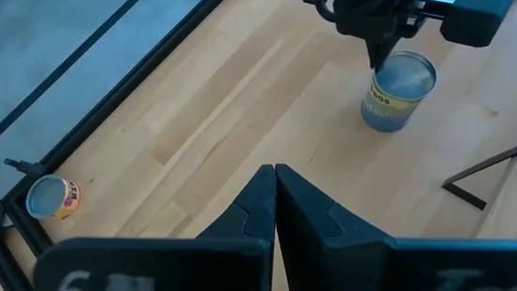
At a 0.1 metres opening, is the small can @ (405, 80) narrow enough for the gripper fingers?
yep
Tell me: right or left, which way does the small can @ (405, 80) have to move to be centred across the width of the photo?
left
